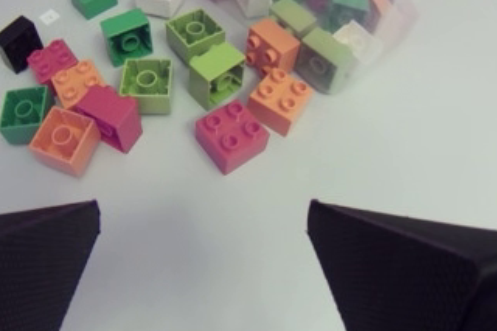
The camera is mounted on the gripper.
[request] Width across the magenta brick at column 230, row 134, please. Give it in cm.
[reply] 3.3 centimeters
